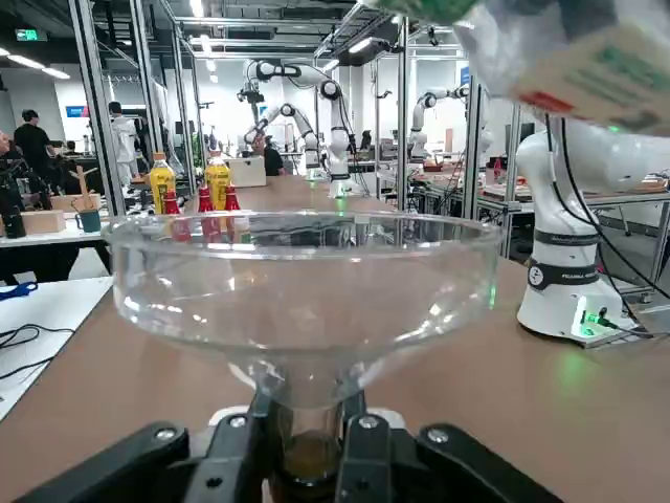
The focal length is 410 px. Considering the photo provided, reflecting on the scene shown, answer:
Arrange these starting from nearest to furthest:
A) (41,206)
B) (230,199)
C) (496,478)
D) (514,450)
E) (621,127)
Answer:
(496,478), (621,127), (514,450), (230,199), (41,206)

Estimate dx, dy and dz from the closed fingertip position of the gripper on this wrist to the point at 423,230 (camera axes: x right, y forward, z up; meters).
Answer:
(0.047, 0.026, 0.063)

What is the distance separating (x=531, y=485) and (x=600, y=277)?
32.87 inches

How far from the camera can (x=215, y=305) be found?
8.9 cm

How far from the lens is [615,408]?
0.589 metres

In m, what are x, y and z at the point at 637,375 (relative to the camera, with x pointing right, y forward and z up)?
(0.494, 0.662, -0.195)

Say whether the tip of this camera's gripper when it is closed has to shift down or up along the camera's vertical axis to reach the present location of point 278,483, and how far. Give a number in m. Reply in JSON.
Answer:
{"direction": "down", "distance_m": 0.023}

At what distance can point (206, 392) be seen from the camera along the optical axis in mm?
662

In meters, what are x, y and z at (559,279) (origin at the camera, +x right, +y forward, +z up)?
(0.420, 0.761, -0.041)

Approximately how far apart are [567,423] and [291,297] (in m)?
0.621

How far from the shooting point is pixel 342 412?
0.121 metres

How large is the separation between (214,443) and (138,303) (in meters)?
0.039

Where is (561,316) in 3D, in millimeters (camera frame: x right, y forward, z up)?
(427, 767, -113)

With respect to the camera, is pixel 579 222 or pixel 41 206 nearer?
pixel 579 222

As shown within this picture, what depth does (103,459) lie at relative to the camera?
0.093 metres

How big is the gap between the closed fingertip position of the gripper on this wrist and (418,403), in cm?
50.8

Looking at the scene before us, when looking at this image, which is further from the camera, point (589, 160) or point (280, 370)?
point (589, 160)

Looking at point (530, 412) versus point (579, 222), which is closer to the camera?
point (530, 412)

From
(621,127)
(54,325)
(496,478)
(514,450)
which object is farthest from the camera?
(54,325)

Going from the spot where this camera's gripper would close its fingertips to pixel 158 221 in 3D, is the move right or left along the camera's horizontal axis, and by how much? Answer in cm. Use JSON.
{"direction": "left", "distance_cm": 6.6}

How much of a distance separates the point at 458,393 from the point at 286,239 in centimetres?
52.7

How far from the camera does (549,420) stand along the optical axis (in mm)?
570

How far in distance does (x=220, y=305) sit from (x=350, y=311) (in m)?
0.028

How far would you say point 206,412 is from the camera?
612 mm

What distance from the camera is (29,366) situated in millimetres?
757

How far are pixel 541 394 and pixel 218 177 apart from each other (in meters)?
0.881

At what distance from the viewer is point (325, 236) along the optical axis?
0.692 ft
